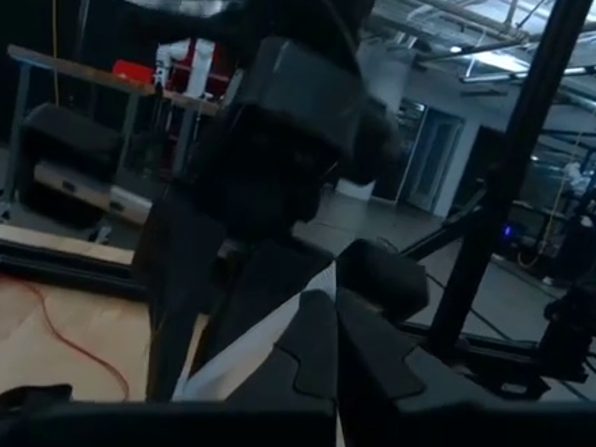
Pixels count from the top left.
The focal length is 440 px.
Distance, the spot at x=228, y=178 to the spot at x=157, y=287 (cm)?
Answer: 5.4 centimeters.
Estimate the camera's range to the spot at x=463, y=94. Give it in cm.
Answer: 516.7 centimeters.
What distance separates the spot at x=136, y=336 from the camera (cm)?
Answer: 48.7 centimeters.
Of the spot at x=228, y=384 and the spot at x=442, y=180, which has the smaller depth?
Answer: The spot at x=228, y=384.
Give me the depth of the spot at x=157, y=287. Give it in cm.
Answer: 17.7 centimeters.
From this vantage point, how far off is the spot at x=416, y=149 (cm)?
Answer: 526.4 centimeters.
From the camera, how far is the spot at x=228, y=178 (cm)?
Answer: 18.8 centimeters.
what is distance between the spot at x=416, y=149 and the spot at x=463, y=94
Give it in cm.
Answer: 83.3 centimeters.
